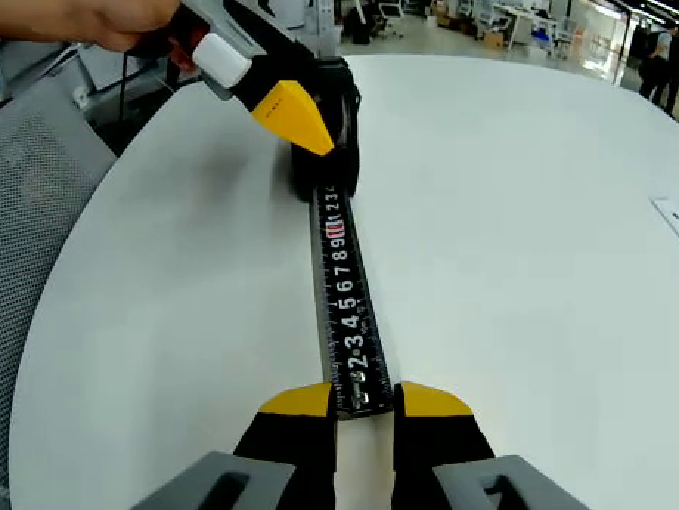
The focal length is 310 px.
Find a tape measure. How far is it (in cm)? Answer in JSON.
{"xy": [360, 383], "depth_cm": 10.9}
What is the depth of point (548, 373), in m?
0.124
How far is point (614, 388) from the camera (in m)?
0.111
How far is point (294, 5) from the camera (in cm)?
86.8
